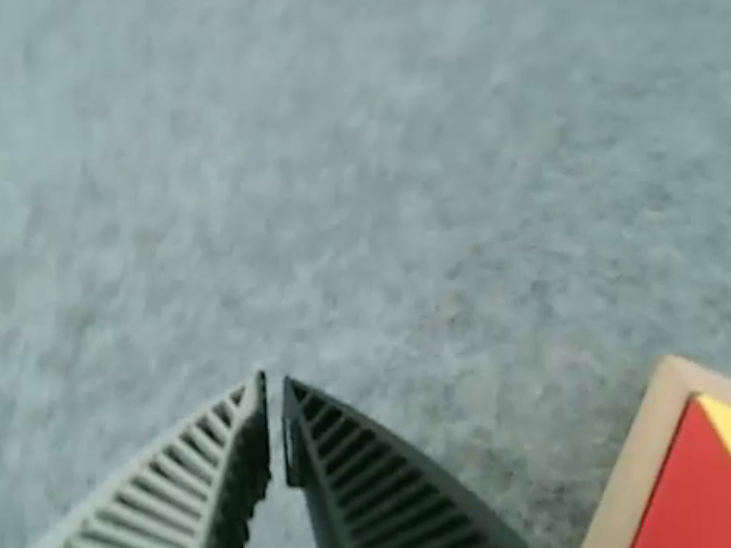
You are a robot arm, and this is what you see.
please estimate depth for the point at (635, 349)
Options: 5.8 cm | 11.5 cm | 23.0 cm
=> 23.0 cm
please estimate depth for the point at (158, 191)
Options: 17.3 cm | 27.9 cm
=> 27.9 cm
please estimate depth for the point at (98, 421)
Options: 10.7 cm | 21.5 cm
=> 21.5 cm
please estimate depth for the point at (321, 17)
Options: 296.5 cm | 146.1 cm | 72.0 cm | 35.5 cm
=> 35.5 cm
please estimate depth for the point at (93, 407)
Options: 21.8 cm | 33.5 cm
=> 21.8 cm
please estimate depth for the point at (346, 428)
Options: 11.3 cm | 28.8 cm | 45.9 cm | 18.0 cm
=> 11.3 cm
